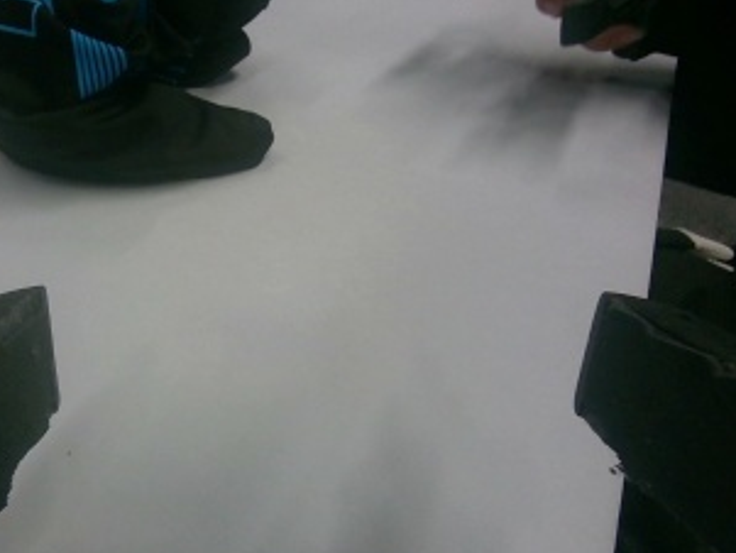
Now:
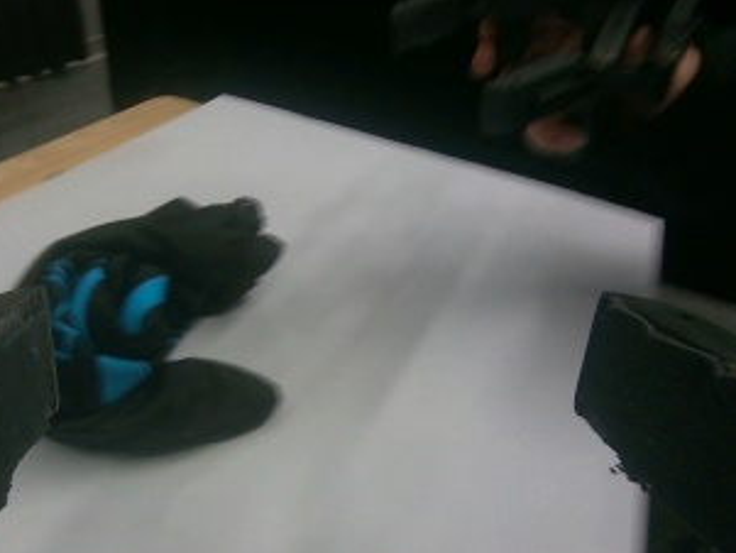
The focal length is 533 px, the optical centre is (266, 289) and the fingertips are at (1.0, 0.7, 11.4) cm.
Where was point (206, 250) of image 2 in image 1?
out of view
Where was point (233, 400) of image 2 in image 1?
[222, 129]
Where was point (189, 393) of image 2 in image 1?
[173, 109]
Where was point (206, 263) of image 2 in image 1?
out of view
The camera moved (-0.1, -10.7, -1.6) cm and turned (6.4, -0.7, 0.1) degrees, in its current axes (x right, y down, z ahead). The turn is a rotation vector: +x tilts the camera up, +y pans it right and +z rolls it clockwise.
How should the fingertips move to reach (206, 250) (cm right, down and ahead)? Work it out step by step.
Match in image 1: out of view, so can't triangulate
Depth by eye ≈ 29.9 cm
Right of the camera = (x - centre x) * depth / focal length = (206 - 266) * 29.9 / 533 = -3.4 cm
Down from the camera = (y - centre y) * depth / focal length = (250 - 289) * 29.9 / 533 = -2.2 cm
Offset = (right, down, depth) - fingertips = (-3.4, -2.2, 29.9) - (1.0, 0.7, 11.4) = (-4.4, -2.9, 18.5) cm
Between the fingers? no
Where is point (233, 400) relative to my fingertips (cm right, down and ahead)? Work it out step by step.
Match in image 1: (222, 129)
Lens distortion: small
With the camera's turn undone = (222, 129) rotated by (-6.4, 0.7, -0.1) degrees = (229, 192)
Parallax in y = 192 - 400 = -208 px
Pixels from centre = 192 - 289 = -97 px
Depth = (focal length * move down - pixels from centre * move ahead) / parallax = (533 * (-10.7) - (-97) * (-1.6)) / (-208) = (-5703.1 - 155.2) / (-208) = -5858.3 / (-208) = 28.2 cm
Right of the camera = (x - centre x) * depth / focal length = (233 - 266) * 28.2 / 533 = -1.7 cm
Down from the camera = (y - centre y) * depth / focal length = (400 - 289) * 28.2 / 533 = 5.9 cm
Offset = (right, down, depth) - fingertips = (-1.7, 5.9, 28.2) - (1.0, 0.7, 11.4) = (-2.7, 5.2, 16.8) cm
Between the fingers? no
